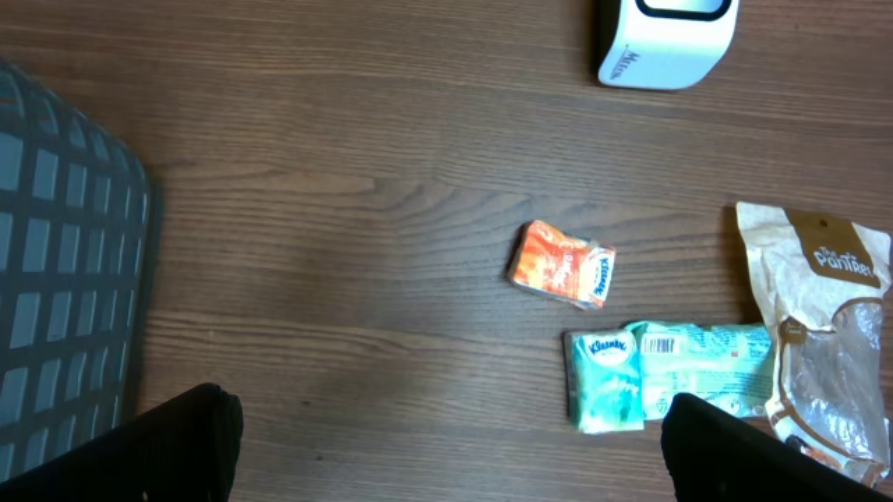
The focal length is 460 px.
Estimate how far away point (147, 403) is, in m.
0.35
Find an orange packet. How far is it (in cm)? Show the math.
Location: (563, 267)
Endpoints: (519, 249), (608, 281)
Size in the image = √((608 - 519)² + (281 - 249)²) = 95 px
Physical size ≈ 7.3 cm
Depth = focal length × physical size / size in the image = 460 × 7.3 / 95 = 35.3 cm
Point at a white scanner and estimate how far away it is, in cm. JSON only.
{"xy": [664, 36], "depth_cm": 33.5}
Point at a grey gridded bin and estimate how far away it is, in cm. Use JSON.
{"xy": [76, 193], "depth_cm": 24.3}
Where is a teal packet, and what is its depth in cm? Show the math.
Location: (600, 353)
Endpoints: (601, 334), (608, 431)
Size in the image = √((608 - 601)² + (431 - 334)²) = 97 px
Physical size ≈ 7.4 cm
Depth = focal length × physical size / size in the image = 460 × 7.4 / 97 = 35.1 cm
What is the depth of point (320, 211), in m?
0.37
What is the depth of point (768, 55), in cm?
40.5
